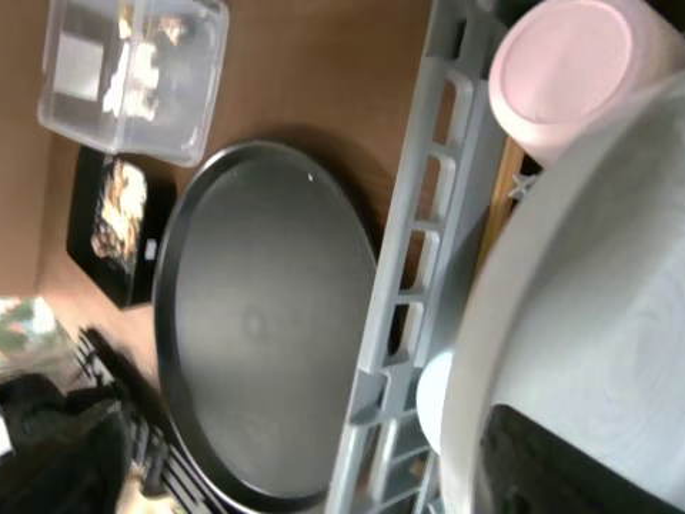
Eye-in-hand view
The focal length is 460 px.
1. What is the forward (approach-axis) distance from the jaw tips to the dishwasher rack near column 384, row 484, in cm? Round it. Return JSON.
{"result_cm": 12}
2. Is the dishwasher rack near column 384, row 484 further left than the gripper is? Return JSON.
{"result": false}
